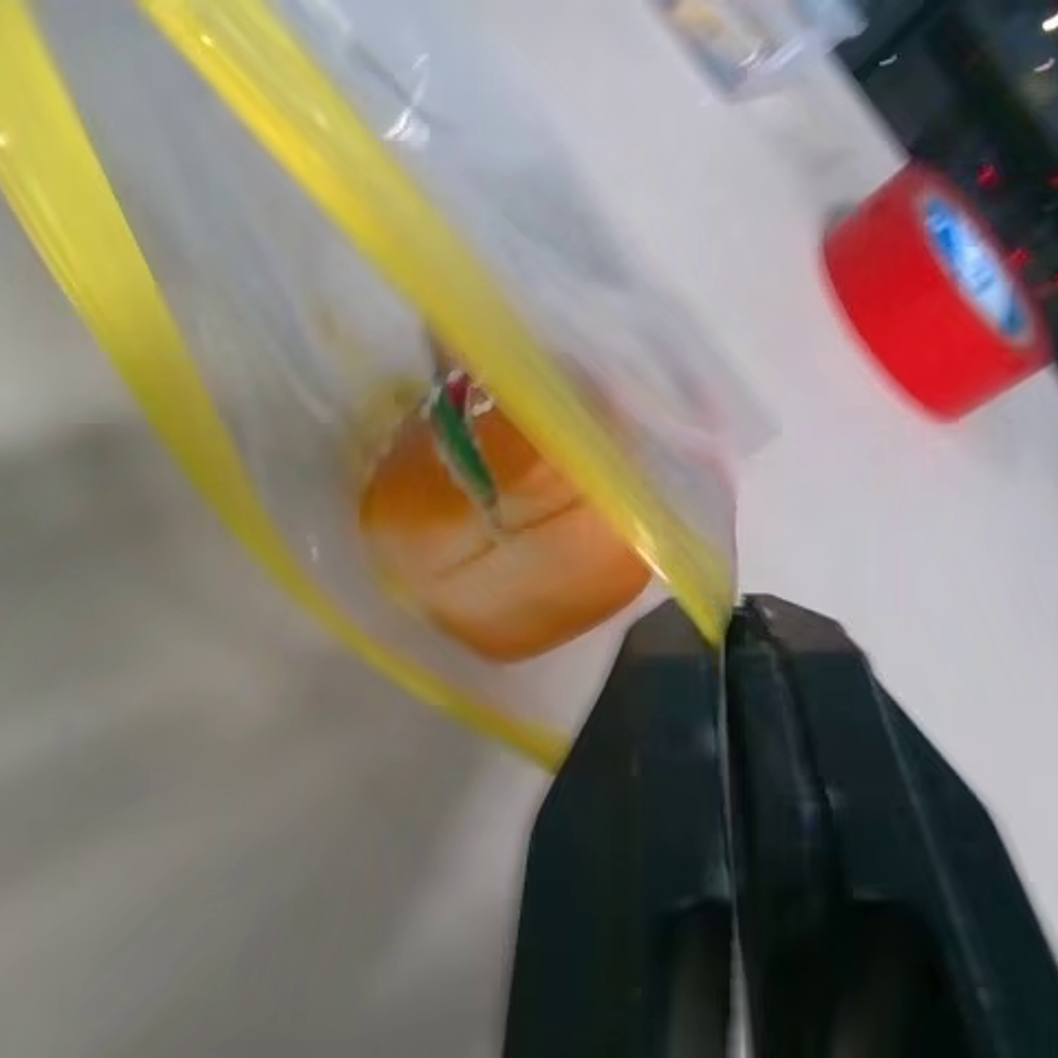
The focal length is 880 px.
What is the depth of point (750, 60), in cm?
37.9
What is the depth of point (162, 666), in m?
0.12
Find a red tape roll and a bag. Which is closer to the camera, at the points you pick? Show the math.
Red tape roll: pixel (933, 298), depth ≈ 34.3 cm
Bag: pixel (521, 486), depth ≈ 10.9 cm
Comparison: 10.9 < 34.3
Closer: bag
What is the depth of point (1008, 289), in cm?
39.7
